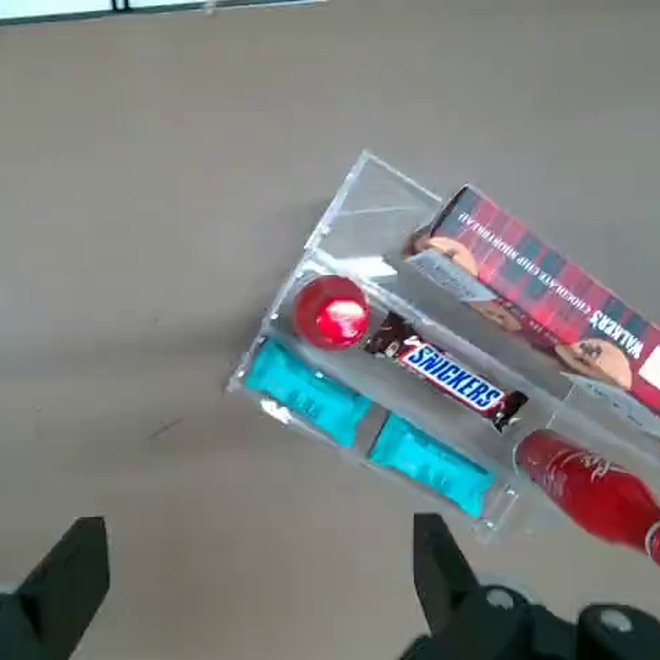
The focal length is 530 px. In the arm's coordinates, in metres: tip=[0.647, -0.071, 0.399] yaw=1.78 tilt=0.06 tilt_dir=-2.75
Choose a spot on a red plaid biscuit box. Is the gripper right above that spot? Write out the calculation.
Red plaid biscuit box: pixel (571, 318)
Going straight down, the gripper lands at: (291, 369)
Offset right in the image ≈ 0.166 m
Offset up in the image ≈ 0.054 m
Image right, in the arm's axes = (cos(yaw), sin(yaw)) = (cos(1.78), sin(1.78)) = (-0.208, 0.978)
Image up, in the arm's axes = (-sin(yaw), cos(yaw)) = (-0.978, -0.208)
Move = offset right × image right + offset up × image up = 0.166 × (-0.208, 0.978) + 0.054 × (-0.978, -0.208) = (-0.087, 0.151) m
Goal = tip + move = (0.647, -0.071) + (-0.087, 0.151) = (0.560, 0.080) m
Distance to move = √((-0.087)² + 0.151²) = 0.174 m
Lined up (within 0.02 m)? 0.174 ≥ 0.02, so no
